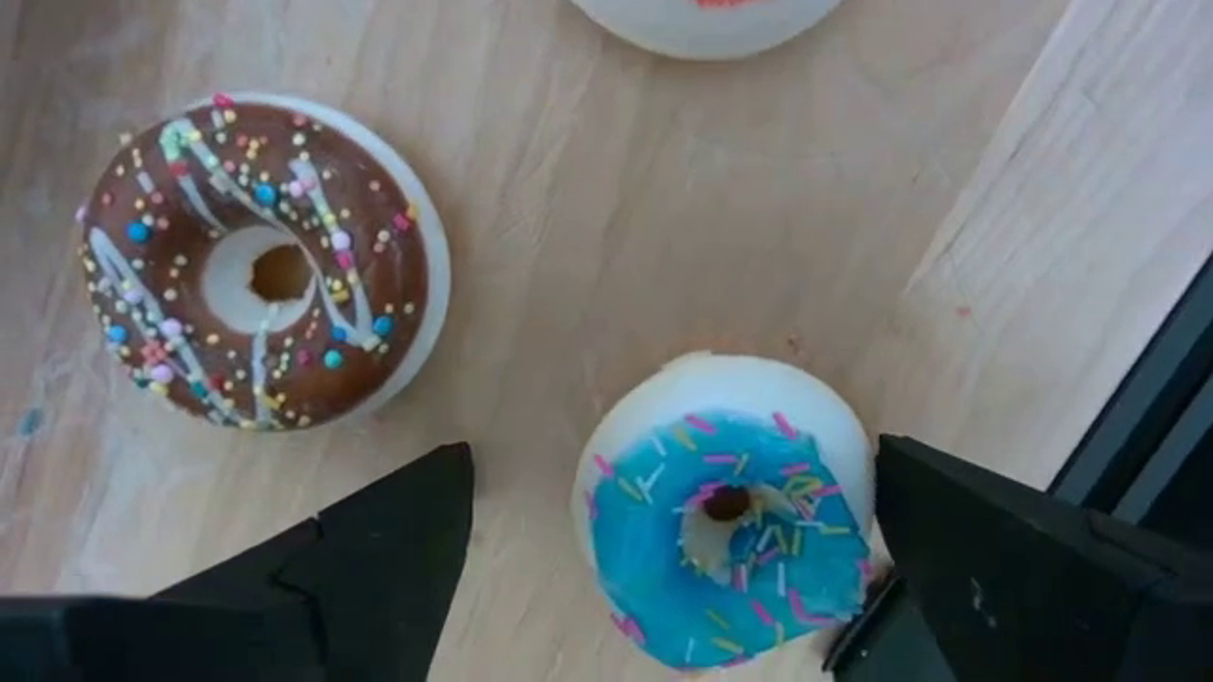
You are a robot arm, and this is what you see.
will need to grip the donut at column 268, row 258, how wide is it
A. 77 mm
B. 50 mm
B.
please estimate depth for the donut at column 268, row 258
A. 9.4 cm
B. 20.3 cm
A.
